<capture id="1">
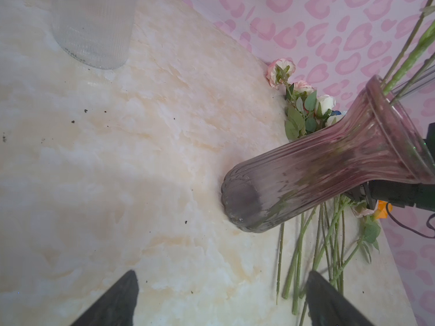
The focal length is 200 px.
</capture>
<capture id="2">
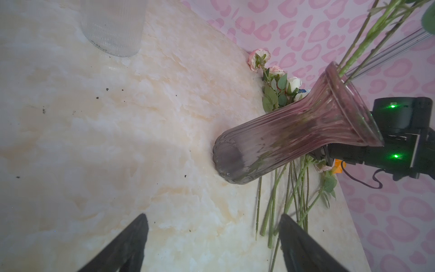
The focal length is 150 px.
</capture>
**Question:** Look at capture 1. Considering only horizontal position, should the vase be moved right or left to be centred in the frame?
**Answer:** left

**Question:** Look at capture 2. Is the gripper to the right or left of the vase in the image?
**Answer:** left

